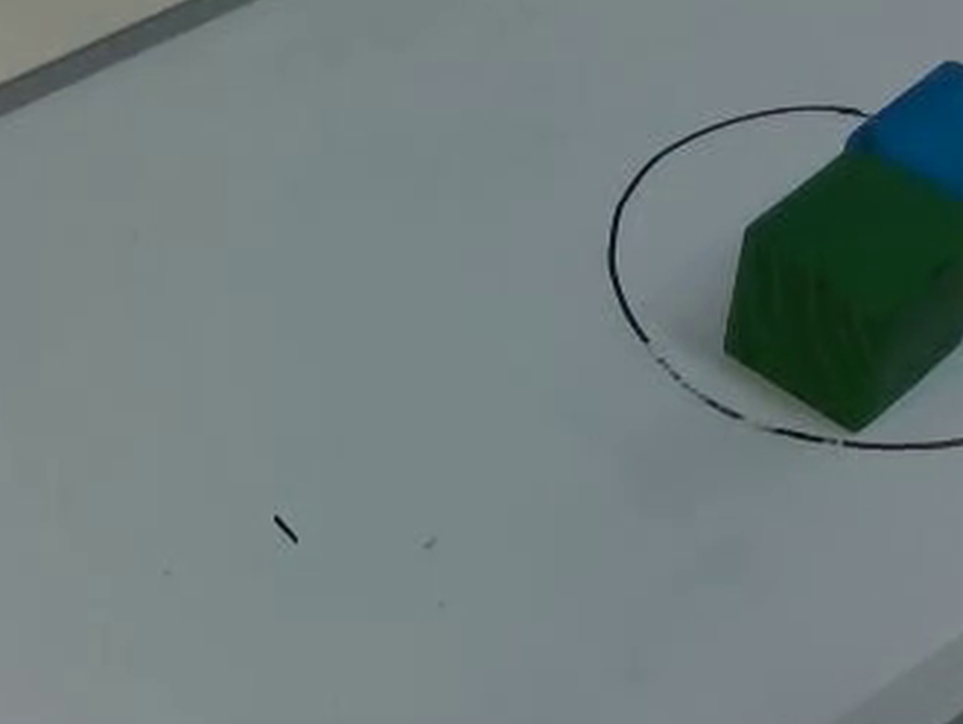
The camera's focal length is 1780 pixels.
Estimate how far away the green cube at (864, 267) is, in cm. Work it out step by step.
Real span ≈ 6.7 cm
Edges: (789, 389), (920, 178)
Span in the image = √((920 - 789)² + (389 - 178)²) = 248 px
Depth = focal length × real span / span in the image = 1780 × 6.7 / 248 = 48.1 cm
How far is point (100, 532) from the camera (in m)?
0.509
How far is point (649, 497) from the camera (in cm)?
50.2
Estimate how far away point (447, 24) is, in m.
0.658
